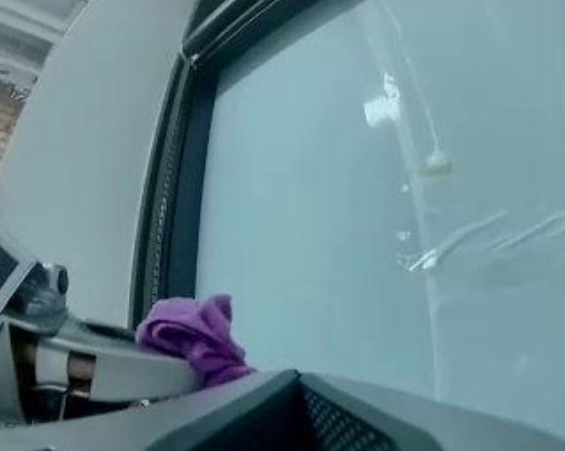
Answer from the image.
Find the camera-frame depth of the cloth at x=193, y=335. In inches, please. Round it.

approximately 6 inches

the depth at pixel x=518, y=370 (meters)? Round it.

approximately 0.16 meters

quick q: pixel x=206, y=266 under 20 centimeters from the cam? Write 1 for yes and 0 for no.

0

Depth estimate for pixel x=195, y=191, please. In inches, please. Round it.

approximately 20 inches

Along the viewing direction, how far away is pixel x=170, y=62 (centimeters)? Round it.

approximately 62 centimeters

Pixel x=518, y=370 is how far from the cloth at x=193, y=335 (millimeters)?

approximately 255 millimeters

